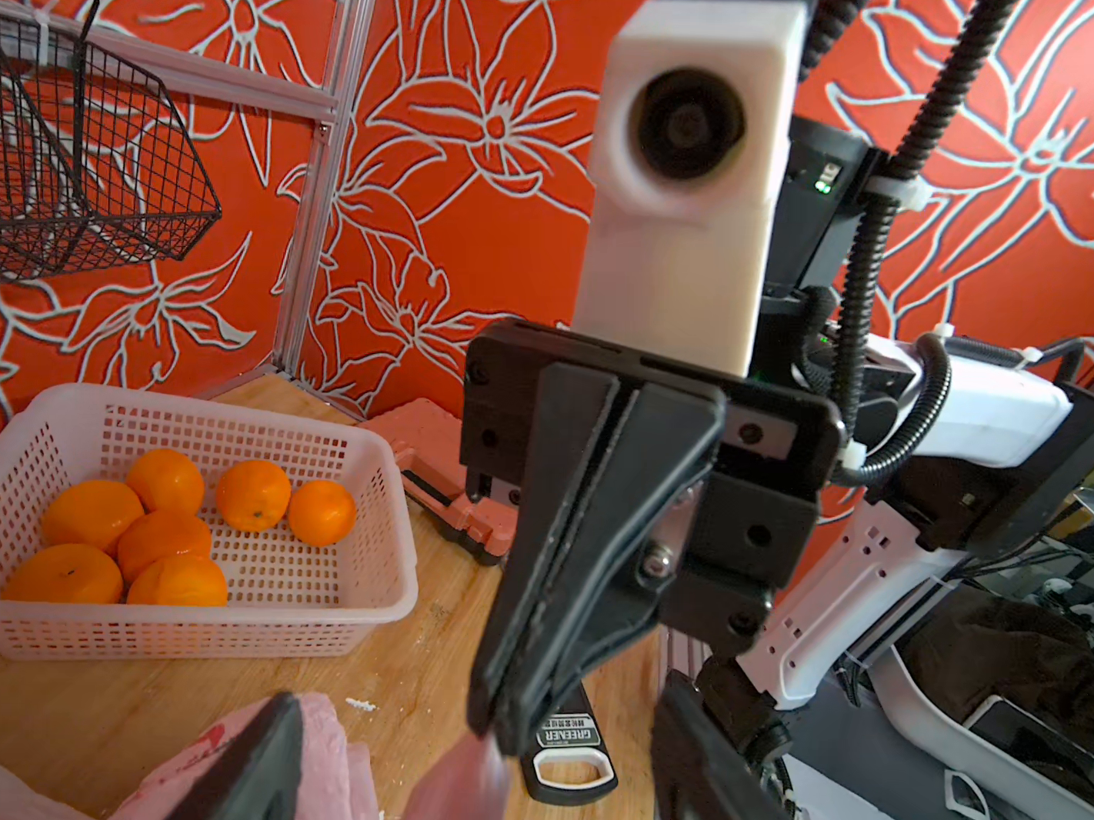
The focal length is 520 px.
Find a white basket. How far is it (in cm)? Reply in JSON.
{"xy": [209, 638], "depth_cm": 43.1}
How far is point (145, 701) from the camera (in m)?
0.42
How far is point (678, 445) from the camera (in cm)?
11.0
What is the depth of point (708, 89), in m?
0.10
